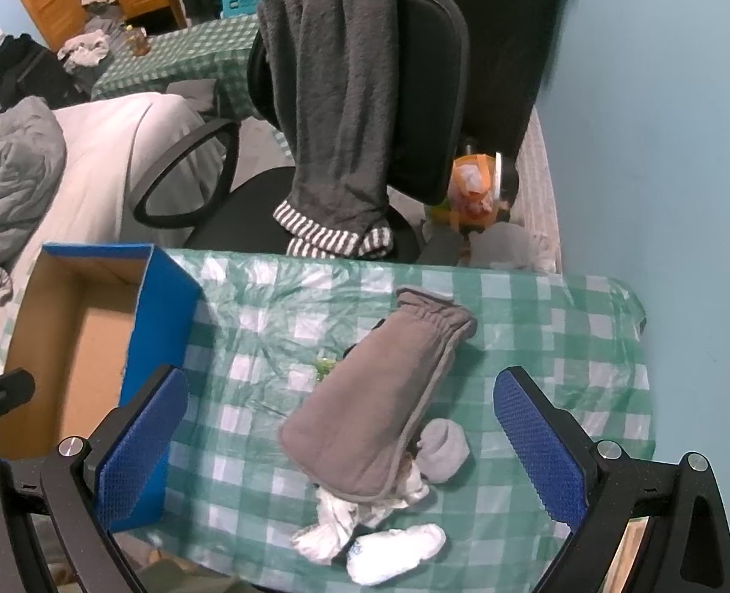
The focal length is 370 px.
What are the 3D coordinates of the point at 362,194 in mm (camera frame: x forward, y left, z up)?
(664, 4, 187)

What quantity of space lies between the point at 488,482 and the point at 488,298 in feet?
0.671

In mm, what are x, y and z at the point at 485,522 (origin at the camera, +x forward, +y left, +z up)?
(316, -126, -233)

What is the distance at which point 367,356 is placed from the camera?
0.320 m

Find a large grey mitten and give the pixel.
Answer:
(373, 406)

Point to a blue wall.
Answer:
(685, 147)

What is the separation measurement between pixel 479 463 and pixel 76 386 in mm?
525

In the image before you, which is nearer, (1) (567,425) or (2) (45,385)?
(1) (567,425)

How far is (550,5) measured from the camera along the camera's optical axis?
60.4 centimetres

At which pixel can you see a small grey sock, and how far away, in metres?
(443, 447), 0.316 metres

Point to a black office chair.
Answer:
(416, 117)

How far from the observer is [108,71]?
53.52 inches

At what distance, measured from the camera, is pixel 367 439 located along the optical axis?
0.302m

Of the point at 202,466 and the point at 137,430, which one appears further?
the point at 202,466

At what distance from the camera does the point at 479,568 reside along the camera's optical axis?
295mm

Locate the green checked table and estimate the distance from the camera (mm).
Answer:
(536, 333), 388 mm

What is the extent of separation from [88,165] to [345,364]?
1.179m

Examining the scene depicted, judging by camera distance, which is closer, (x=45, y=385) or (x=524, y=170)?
(x=45, y=385)

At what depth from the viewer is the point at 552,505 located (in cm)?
7.3

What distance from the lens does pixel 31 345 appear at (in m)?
0.344

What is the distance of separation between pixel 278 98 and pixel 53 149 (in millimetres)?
1000

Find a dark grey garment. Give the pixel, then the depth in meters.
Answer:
(344, 87), 0.539 meters

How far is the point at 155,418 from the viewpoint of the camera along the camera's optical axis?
87 millimetres
